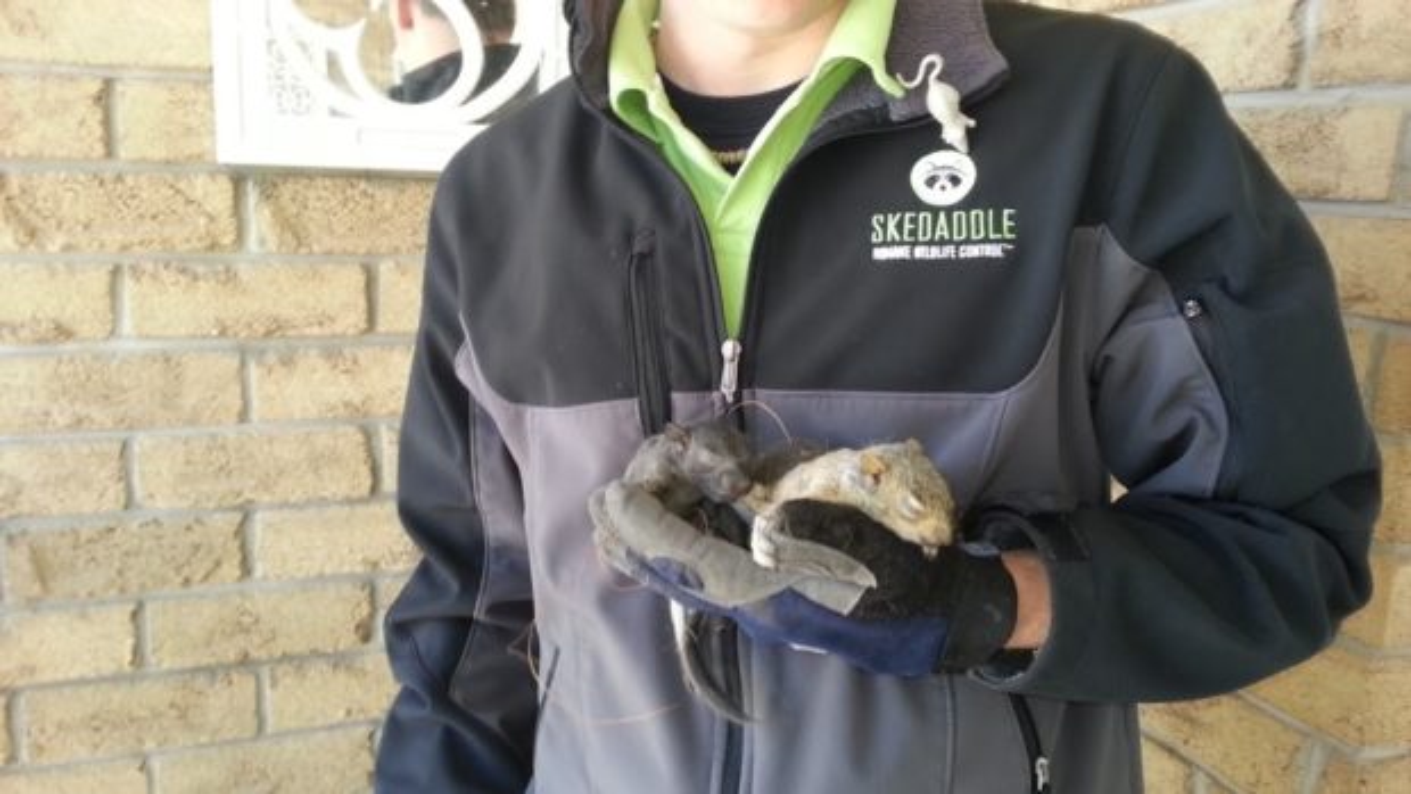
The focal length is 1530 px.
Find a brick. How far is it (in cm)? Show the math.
Location: (246, 299)
Edges: (128, 299), (365, 299)
Size in the image = 365 - 128 = 237 px
Actual size ≈ 19.0 cm
Distance = focal length × actual size / size in the image = 1530 × 19.0 / 237 = 122.7 cm
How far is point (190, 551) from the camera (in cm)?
124.1
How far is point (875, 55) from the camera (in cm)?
78.3
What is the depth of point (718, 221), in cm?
82.1
